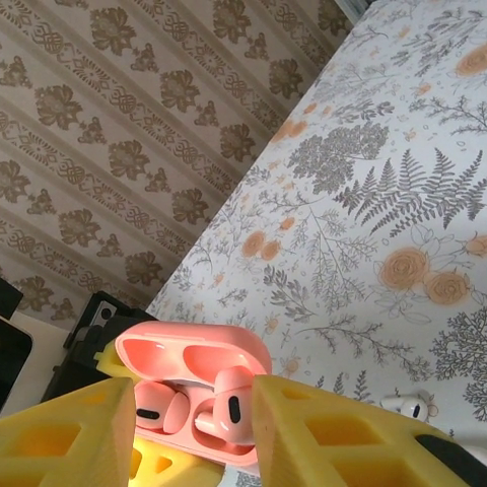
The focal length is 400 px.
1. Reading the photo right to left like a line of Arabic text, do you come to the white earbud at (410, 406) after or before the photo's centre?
before
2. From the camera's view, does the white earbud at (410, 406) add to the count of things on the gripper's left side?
no
